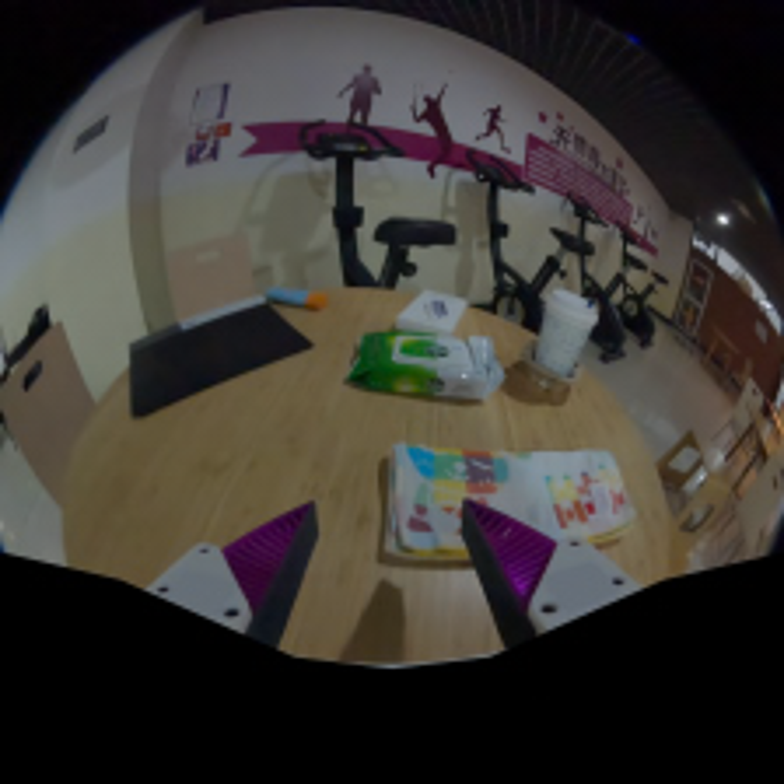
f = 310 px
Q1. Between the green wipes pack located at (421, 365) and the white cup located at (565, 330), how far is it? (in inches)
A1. About 8.8 inches.

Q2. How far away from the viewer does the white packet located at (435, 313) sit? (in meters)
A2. About 0.590 meters.

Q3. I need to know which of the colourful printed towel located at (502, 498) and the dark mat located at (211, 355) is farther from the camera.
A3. The dark mat.

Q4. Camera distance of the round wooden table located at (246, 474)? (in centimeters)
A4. About 28.8 centimeters.

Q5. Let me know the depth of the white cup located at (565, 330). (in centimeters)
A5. About 39.7 centimeters.

